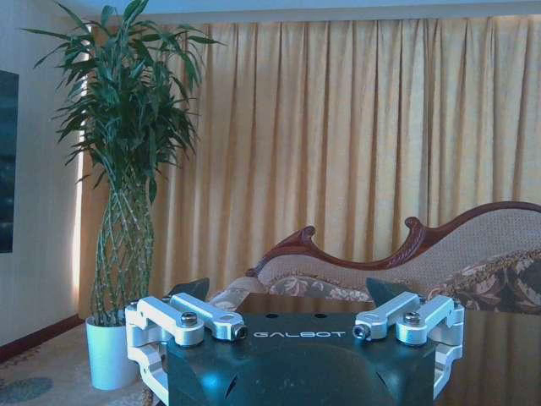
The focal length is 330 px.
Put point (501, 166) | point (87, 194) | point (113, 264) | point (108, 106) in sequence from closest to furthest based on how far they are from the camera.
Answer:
point (108, 106), point (113, 264), point (501, 166), point (87, 194)

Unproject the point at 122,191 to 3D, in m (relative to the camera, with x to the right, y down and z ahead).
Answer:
(-0.801, -0.084, 1.768)

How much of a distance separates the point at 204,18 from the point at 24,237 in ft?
6.251

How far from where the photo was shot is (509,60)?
2220 millimetres

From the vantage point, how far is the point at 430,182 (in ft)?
7.381

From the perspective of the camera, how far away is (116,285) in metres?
1.929

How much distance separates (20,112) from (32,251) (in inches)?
34.50

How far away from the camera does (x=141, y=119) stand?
1.727 metres

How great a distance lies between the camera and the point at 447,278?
1.568 metres

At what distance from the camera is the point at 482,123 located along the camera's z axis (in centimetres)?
222.9

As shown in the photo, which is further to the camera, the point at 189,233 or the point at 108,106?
the point at 189,233

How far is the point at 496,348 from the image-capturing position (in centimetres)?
45.4

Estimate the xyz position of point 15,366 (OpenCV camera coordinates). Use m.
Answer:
(-1.485, 0.923, 1.911)

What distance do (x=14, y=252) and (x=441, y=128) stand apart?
9.368ft

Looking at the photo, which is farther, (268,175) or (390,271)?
(268,175)

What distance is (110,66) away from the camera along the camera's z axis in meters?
1.714

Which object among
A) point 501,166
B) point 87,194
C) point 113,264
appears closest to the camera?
point 113,264

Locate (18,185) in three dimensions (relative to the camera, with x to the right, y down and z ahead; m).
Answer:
(-1.563, -0.133, 2.026)

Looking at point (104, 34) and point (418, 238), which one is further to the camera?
point (104, 34)

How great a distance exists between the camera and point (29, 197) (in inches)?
82.54

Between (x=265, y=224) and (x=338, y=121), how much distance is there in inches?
35.05

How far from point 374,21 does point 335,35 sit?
0.916 feet

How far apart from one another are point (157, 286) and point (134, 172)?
3.341 ft
